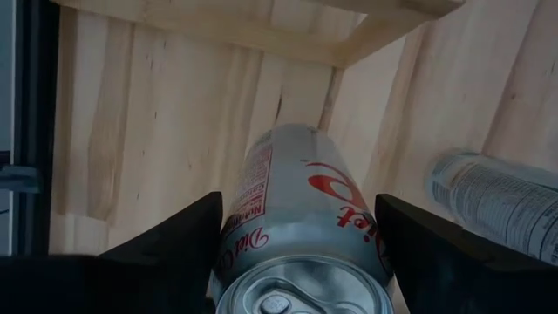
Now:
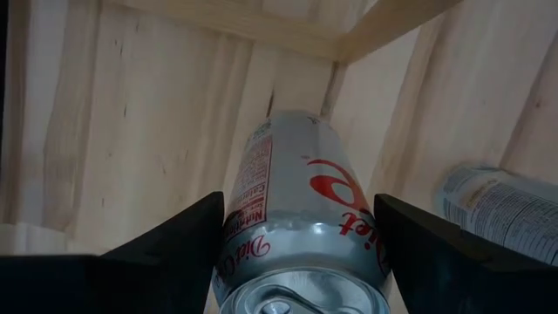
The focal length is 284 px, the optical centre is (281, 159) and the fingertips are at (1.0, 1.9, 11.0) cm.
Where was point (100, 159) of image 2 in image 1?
[135, 156]
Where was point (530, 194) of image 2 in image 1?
[502, 173]
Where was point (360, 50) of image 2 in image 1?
[354, 56]
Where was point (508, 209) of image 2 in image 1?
[480, 185]
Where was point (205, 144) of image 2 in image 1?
[223, 141]
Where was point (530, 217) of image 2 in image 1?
[495, 189]
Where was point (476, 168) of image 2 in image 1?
[460, 154]
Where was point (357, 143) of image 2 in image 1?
[355, 137]
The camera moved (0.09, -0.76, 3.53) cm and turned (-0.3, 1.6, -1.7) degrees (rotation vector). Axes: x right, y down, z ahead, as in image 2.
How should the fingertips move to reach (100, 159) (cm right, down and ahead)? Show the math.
Match in image 1: (135, 156)
Lens distortion: small
Corrected for the turn = (135, 156) rotated by (0.3, -1.6, 1.7) degrees = (125, 150)
Parallax in x = 125 - 100 = 25 px
Pixels from centre = 125 - 281 = -156 px
Depth = (focal length × move right - pixels from centre × move ahead) / parallax = (284 × 0.09 - (-156) × 3.53) / 25 = (25.56 - (-550.68)) / 25 = 576.24 / 25 = 23.0 cm
Right of the camera ≈ -14.8 cm
Down from the camera ≈ -0.1 cm
From the fingertips = (right, down, depth) - fingertips = (-14.8, -0.1, 23.0) - (1.0, 1.9, 11.0) = (-15.8, -2.0, 12.0) cm
Would the fingertips close on that exact spot? no
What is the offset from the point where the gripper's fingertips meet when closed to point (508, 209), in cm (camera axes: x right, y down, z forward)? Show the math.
Match in image 1: (480, 185)
Lens distortion: small
Corrected for the turn = (480, 185) rotated by (0.3, -1.6, 1.7) degrees = (467, 189)
Parallax in x = 467 - 508 = -41 px
Pixels from centre = 467 - 281 = 186 px
Depth = (focal length × move right - pixels from centre × move ahead) / parallax = (284 × 0.09 - 186 × 3.53) / (-41) = (25.56 - 656.58) / (-41) = -631.02 / (-41) = 15.4 cm
Right of the camera ≈ 12.6 cm
Down from the camera ≈ 2.8 cm
From the fingertips = (right, down, depth) - fingertips = (12.6, 2.8, 15.4) - (1.0, 1.9, 11.0) = (11.6, 0.9, 4.4) cm
Would the fingertips close on that exact spot? no
